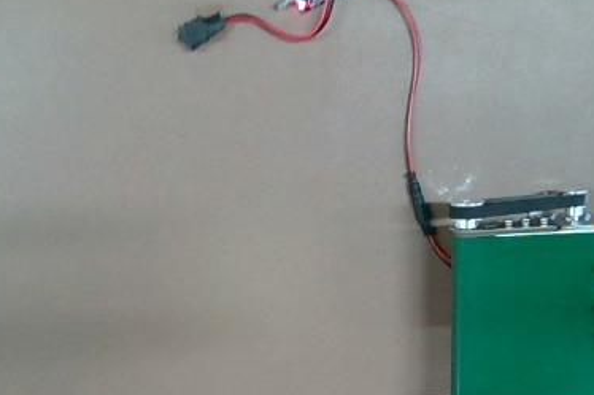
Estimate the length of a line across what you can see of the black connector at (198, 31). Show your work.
True size: about 3.9 cm
Edges: (180, 40), (223, 19)
Apparent size = sqrt((223 - 180)^2 + (40 - 19)^2) = 48 px
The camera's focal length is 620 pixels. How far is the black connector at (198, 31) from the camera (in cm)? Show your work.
Depth = focal length * true size / apparent size = 620 * 3.9 / 48 = 50.4 cm
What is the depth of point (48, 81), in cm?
52.6
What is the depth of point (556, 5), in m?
0.510
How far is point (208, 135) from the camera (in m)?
0.537
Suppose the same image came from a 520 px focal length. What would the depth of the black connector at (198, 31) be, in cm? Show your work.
Depth = focal length * true size / apparent size = 520 * 3.9 / 48 = 42.2 cm
